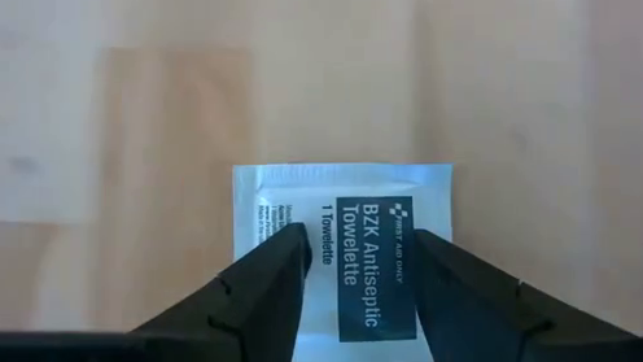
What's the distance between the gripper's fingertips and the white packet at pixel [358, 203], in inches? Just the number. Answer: 0.6
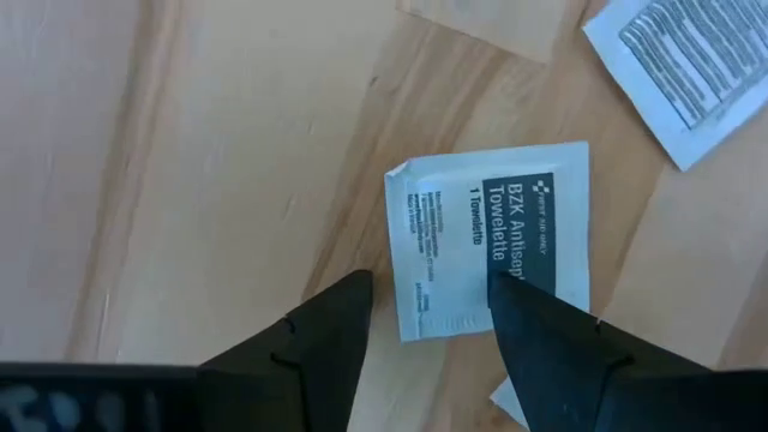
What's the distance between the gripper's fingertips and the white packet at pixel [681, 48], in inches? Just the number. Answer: 3.6
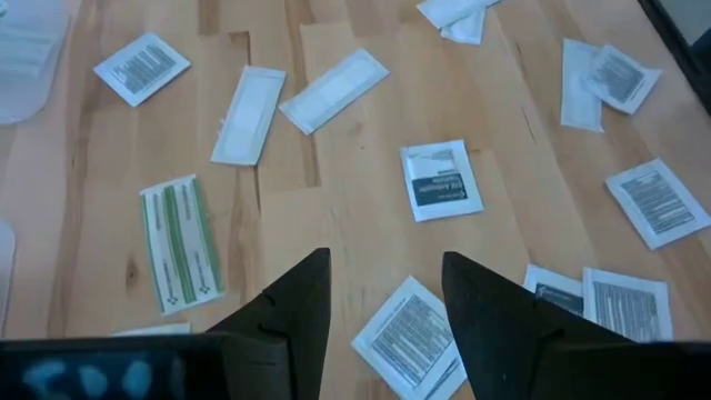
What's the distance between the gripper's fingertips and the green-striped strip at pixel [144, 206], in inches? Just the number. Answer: 8.1
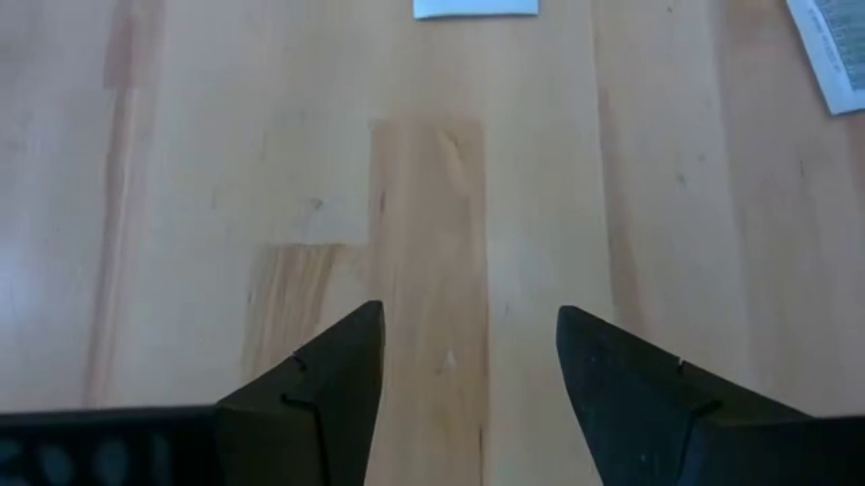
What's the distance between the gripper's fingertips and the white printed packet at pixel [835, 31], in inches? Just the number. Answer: 7.2
